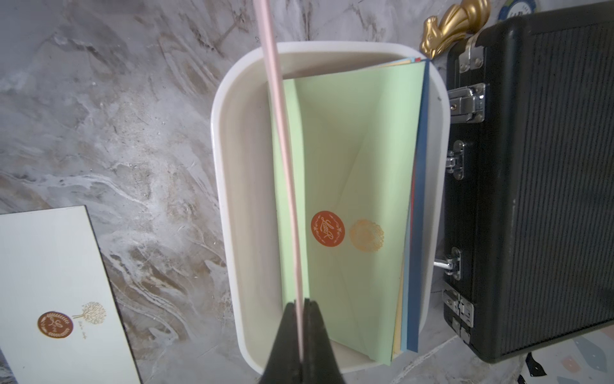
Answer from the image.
[request] Tell me the distance between the camera and the spot at (95, 140). Answer in a sentence.
[reply] The range from the camera to the spot at (95, 140) is 181 millimeters.
[request] How much is the distance from the spot at (59, 76) to the spot at (95, 140)? Answer in a sentence.
[reply] The estimated distance from the spot at (95, 140) to the spot at (59, 76) is 48 millimeters.
[request] need distance the spot at (517, 158) to the spot at (351, 238)
Answer in a sentence.
[reply] Between the spot at (517, 158) and the spot at (351, 238), the distance is 142 millimeters.
[request] Compare the depth of the spot at (374, 140) and the spot at (463, 149). Which is farther? Answer in a sentence.
[reply] Of the pair the spot at (374, 140) and the spot at (463, 149), the one farther out is the spot at (463, 149).
[request] What's the distance from my viewpoint to the spot at (351, 238)? Answer in a sentence.
[reply] The spot at (351, 238) has a depth from the camera of 172 millimeters.
[request] Looking at this photo, what's the depth of the spot at (195, 212)? Answer in a sentence.
[reply] The camera sees the spot at (195, 212) at a depth of 206 millimeters.
[request] What is the distance between the camera and the spot at (59, 76)? Answer in a sentence.
[reply] The spot at (59, 76) has a depth from the camera of 167 millimeters.
[request] Estimate depth: the spot at (517, 158). Answer in a sentence.
[reply] The distance between the lens and the spot at (517, 158) is 168 millimeters.
